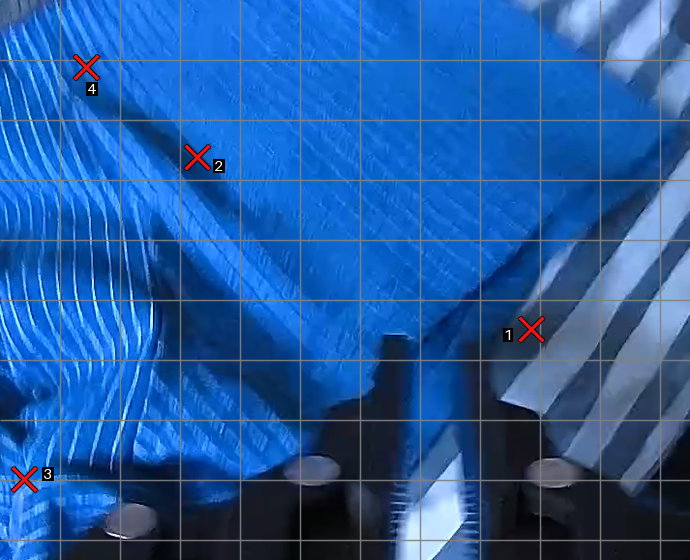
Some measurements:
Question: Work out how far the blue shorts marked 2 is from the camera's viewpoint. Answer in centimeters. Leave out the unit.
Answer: 16.7

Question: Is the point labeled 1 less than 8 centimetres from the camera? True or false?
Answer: False.

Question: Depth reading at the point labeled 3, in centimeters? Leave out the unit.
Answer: 13.8

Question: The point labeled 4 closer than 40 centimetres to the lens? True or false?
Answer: True.

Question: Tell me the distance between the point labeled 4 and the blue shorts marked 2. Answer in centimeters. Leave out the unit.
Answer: 6.0

